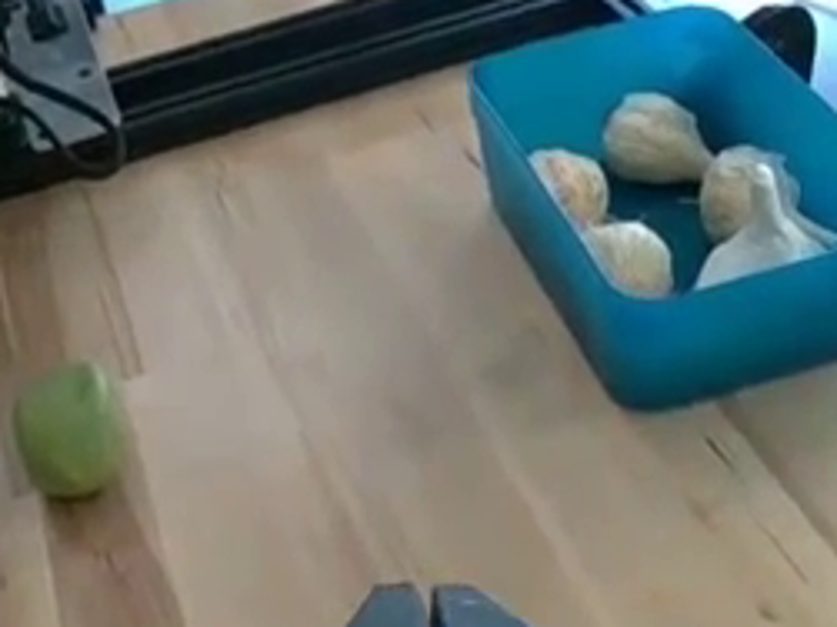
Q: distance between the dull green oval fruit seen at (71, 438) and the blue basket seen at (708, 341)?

The Euclidean distance from the dull green oval fruit seen at (71, 438) to the blue basket seen at (708, 341) measures 24.3 cm.

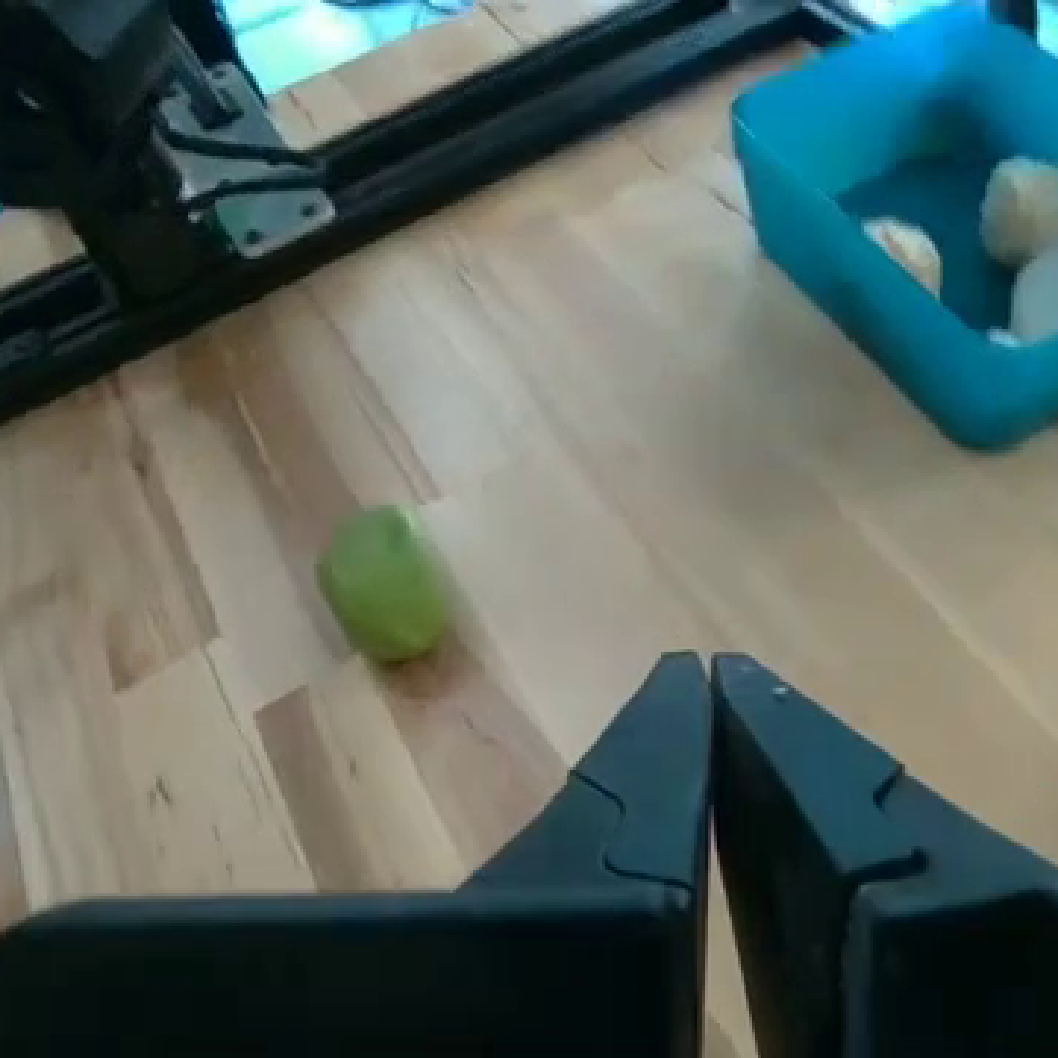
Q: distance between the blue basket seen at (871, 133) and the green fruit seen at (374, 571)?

The Euclidean distance from the blue basket seen at (871, 133) to the green fruit seen at (374, 571) measures 30.4 cm.

